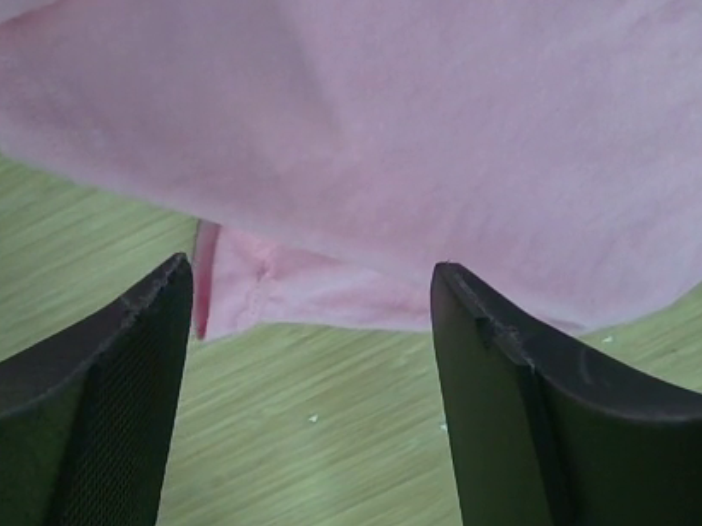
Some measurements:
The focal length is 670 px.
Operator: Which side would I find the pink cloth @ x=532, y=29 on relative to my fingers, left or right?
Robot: Right
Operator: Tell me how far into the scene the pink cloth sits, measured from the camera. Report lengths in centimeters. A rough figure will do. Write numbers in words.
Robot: Twenty-one centimetres
